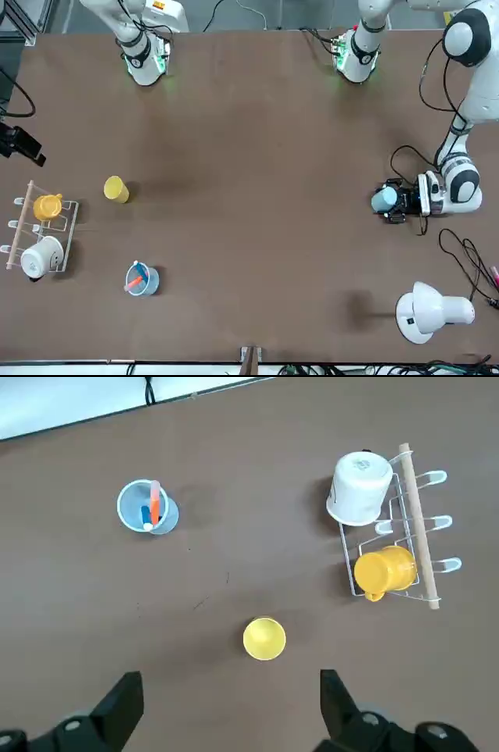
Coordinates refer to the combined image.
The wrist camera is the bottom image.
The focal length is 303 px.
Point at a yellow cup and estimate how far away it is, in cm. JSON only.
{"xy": [265, 638], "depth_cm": 58.0}
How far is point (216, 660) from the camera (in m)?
0.624
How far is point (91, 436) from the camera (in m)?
0.614
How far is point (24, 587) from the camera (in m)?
0.624
